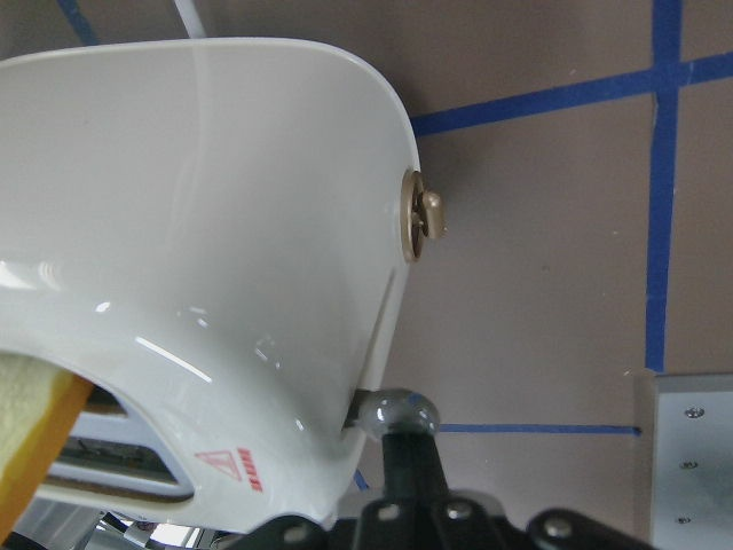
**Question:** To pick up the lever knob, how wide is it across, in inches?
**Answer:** About 0.5 inches, judging by the image.

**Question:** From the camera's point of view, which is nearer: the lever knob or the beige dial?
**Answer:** The closer one is the lever knob.

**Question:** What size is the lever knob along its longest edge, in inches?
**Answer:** close to 0.9 inches

